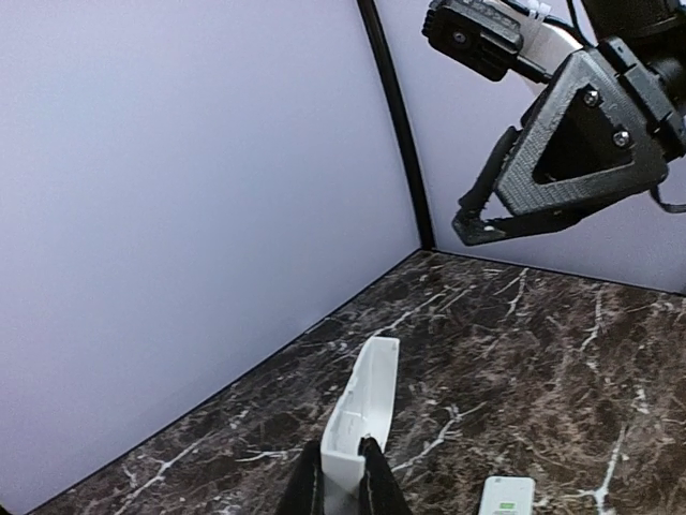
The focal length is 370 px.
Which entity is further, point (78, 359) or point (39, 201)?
point (78, 359)

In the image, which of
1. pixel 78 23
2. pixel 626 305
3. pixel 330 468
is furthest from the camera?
pixel 626 305

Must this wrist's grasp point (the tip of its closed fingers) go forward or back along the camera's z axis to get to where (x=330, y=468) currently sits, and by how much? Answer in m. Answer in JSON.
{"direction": "back", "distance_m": 0.018}

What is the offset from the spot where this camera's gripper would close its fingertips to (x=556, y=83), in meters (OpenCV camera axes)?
(0.088, -0.125, 0.027)

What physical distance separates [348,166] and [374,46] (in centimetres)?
31.7

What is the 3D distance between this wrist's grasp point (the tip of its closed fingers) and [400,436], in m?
0.407

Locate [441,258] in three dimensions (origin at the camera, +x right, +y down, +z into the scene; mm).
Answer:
(255, -2, 855)

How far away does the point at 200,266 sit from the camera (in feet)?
2.036

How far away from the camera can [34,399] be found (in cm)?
44.3

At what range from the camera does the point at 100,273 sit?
509 mm

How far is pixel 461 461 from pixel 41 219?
0.677 m

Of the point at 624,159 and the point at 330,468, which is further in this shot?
the point at 624,159

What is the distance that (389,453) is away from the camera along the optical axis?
1.397 ft

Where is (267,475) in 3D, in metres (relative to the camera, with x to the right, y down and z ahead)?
(-0.091, 0.296, 0.439)

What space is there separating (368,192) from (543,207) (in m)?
0.740

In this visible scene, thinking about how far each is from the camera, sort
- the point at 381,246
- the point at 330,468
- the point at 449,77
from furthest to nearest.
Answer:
the point at 381,246, the point at 449,77, the point at 330,468

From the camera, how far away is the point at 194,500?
41.7 centimetres

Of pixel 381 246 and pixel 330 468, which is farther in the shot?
pixel 381 246

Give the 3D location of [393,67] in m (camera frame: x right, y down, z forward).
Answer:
(0.146, -0.469, 0.810)

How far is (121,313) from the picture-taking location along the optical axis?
538 mm

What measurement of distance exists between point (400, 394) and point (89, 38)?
0.747m

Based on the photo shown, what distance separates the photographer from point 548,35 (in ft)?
0.484

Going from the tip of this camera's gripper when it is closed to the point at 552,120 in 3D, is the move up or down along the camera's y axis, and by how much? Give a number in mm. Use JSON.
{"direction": "up", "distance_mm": 108}

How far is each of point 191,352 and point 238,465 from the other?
0.236 m

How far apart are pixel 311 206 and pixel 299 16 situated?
0.416 m

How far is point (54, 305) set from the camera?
0.464m

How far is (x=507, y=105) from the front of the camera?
2.152 feet
